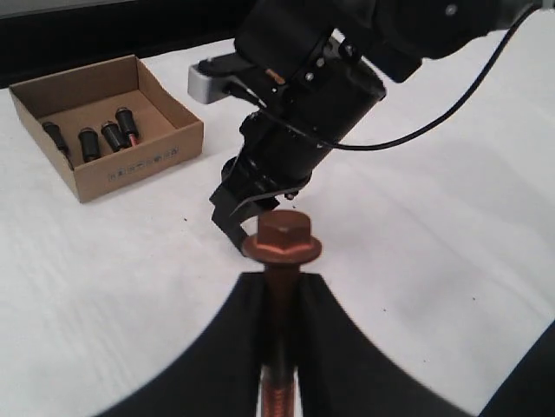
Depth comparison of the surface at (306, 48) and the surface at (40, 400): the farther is the surface at (40, 400).
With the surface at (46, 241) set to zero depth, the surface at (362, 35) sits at -19 centimetres.
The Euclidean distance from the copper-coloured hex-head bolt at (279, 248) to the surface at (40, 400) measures 35 centimetres.
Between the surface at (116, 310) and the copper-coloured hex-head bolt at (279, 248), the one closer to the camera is the copper-coloured hex-head bolt at (279, 248).
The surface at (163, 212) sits 52 centimetres from the camera.
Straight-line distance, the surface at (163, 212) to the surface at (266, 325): 43 centimetres.
